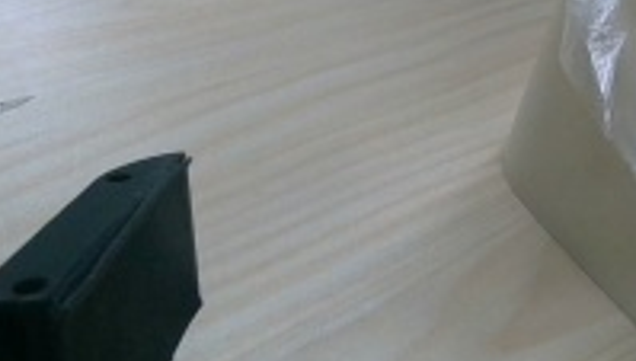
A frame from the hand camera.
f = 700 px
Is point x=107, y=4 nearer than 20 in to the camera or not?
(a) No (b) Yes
(b)
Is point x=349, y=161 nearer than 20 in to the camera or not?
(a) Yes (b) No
(a)
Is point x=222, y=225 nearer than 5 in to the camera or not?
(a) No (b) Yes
(a)
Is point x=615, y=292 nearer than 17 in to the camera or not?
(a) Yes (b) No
(a)
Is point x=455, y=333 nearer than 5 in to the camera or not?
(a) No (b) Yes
(a)
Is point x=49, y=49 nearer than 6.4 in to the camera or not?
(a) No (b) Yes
(a)
